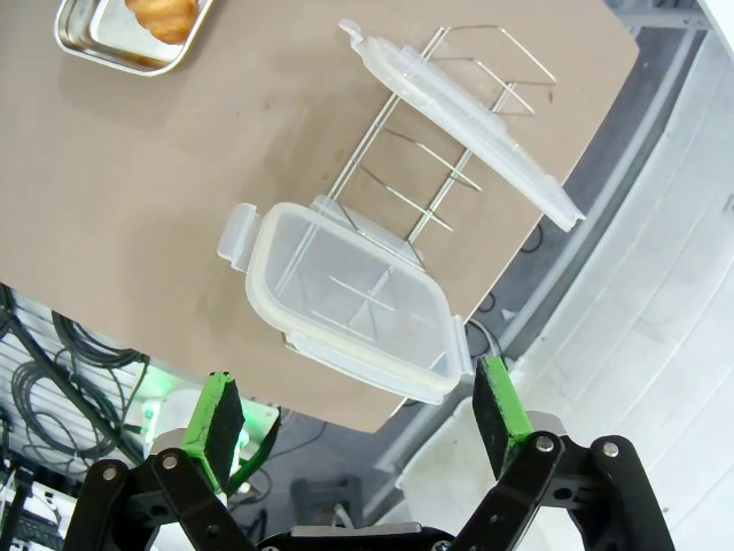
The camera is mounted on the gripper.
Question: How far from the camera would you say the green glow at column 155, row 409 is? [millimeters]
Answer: about 580 mm

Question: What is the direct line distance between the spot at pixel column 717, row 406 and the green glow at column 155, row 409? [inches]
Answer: about 57.1 in

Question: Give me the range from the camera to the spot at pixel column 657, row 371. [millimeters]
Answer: about 1156 mm

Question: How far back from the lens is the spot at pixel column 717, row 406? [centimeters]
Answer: about 92.0 cm

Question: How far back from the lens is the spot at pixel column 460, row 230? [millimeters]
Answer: about 421 mm

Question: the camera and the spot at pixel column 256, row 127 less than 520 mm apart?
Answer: yes

